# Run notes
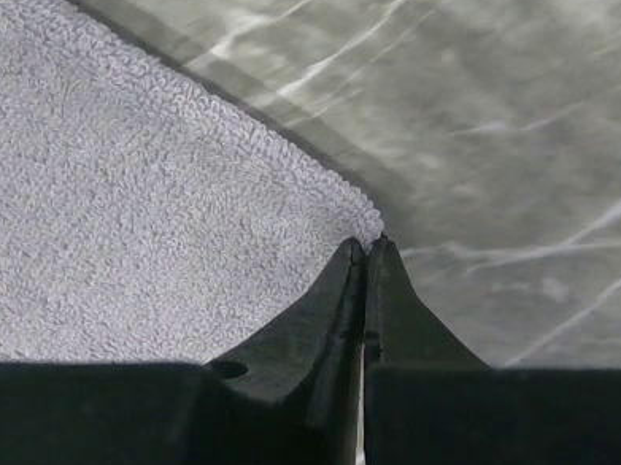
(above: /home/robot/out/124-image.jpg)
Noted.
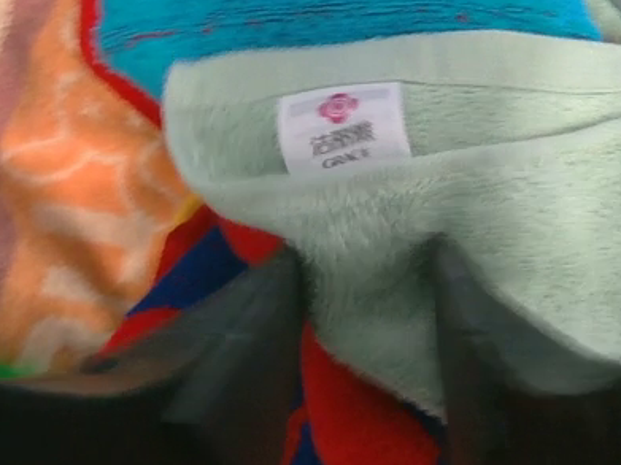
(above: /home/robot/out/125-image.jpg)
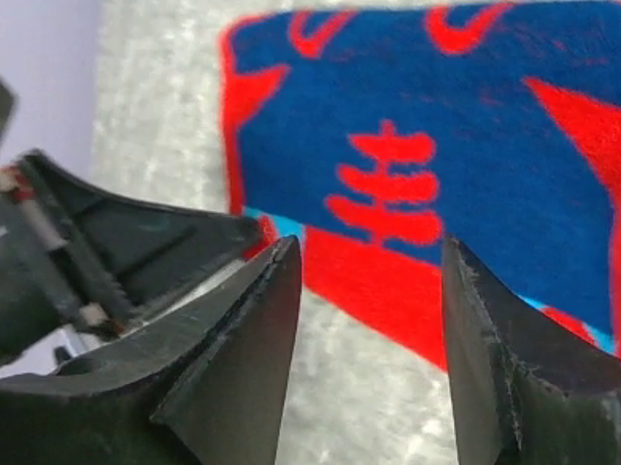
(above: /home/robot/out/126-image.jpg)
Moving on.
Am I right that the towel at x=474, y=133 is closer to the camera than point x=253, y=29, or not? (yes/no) yes
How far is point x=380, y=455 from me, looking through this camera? 28.7 cm
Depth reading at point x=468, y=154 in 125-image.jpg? 13.4 cm
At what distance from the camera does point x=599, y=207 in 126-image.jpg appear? 16.4 cm
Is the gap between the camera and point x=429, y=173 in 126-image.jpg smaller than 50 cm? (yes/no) yes
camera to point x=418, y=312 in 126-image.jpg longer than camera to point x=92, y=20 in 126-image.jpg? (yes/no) no
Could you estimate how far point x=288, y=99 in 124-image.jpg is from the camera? 14.5 cm
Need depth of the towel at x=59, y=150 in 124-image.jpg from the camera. 14.8 cm
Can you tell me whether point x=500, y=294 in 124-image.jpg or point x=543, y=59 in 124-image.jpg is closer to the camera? point x=543, y=59 in 124-image.jpg
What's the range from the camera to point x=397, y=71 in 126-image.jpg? 23.5 cm
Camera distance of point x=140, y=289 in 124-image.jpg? 16.3 cm
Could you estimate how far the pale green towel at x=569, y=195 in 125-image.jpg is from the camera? 13.8 cm
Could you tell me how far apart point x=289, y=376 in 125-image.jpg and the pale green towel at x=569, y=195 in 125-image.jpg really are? 7.4 cm
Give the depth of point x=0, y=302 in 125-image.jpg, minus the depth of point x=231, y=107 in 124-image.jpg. 4.7 cm
